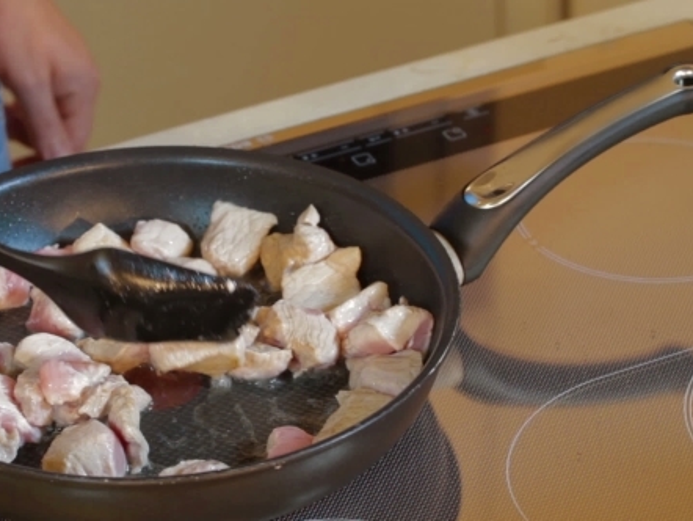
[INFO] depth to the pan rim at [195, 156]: 0.82 metres
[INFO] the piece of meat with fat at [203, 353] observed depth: 0.74 metres
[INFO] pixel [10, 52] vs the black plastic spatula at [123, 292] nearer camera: the black plastic spatula at [123, 292]
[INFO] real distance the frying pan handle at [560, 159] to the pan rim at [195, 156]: 0.18 metres
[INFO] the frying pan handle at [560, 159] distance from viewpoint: 0.76 metres
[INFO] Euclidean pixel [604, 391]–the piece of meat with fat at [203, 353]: 0.18 metres
